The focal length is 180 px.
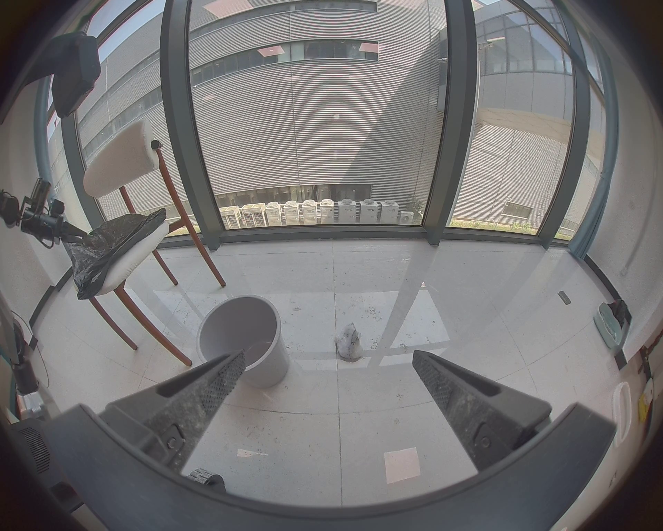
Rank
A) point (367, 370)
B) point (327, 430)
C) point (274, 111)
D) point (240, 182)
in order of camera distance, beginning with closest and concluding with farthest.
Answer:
point (327, 430) → point (367, 370) → point (274, 111) → point (240, 182)

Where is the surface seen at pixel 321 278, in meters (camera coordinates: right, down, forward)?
(-0.049, 0.056, 0.870)

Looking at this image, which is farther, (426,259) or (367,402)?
(426,259)

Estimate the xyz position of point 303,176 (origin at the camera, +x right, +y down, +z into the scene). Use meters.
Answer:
(-0.161, -0.508, 0.944)

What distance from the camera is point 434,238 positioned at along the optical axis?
102.7cm

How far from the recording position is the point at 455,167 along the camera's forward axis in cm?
72.7

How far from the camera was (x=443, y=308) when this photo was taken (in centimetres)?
70.4

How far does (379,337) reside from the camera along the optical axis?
2.068 feet

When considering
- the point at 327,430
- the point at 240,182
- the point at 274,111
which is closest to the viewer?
the point at 327,430

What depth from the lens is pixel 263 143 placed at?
809mm

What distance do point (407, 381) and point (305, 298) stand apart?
52.0 cm

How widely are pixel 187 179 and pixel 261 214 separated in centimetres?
49.1

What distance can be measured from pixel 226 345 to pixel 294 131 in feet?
3.273

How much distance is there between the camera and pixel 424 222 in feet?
3.622

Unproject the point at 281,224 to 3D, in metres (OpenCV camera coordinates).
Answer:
(-0.334, -0.282, 1.145)

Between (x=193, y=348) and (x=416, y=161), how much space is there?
1420 millimetres

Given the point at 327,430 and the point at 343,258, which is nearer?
the point at 327,430

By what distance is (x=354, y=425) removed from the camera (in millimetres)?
409

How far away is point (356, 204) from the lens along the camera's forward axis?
1.056m

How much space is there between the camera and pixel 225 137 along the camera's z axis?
2.502 feet

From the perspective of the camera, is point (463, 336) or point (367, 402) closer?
point (367, 402)

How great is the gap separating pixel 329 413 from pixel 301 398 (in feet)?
0.315

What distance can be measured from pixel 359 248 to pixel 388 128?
68.9 centimetres
